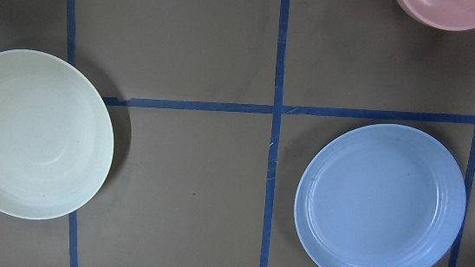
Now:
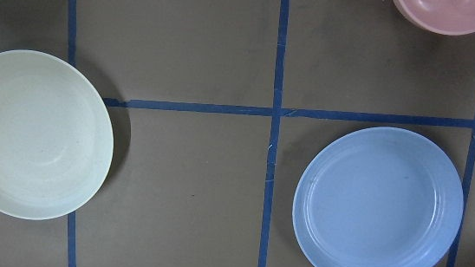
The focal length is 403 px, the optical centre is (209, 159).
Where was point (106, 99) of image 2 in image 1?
[106, 98]
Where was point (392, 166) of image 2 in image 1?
[394, 162]
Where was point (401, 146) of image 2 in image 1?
[403, 142]
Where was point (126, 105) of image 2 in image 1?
[127, 104]
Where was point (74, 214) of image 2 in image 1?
[75, 213]
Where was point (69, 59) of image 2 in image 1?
[68, 58]
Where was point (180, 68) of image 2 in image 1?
[180, 66]
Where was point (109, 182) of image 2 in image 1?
[110, 181]
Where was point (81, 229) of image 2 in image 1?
[82, 228]
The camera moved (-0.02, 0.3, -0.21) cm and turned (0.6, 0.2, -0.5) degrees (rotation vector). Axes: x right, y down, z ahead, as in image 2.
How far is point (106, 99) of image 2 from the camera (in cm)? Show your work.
Match in image 1: (106, 98)
Lens distortion: small
Corrected for the turn = (106, 98) rotated by (-0.6, -0.2, 0.5) degrees = (105, 101)
Disparity in y = 101 - 99 = 2 px, too small to triangulate
Estimated depth ~ 48.7 cm
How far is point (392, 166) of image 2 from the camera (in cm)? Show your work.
Match in image 1: (394, 162)
Lens distortion: small
Corrected for the turn = (394, 162) rotated by (-0.6, -0.2, 0.5) degrees = (392, 168)
Disparity in y = 168 - 166 = 2 px, too small to triangulate
Estimated depth ~ 48.9 cm
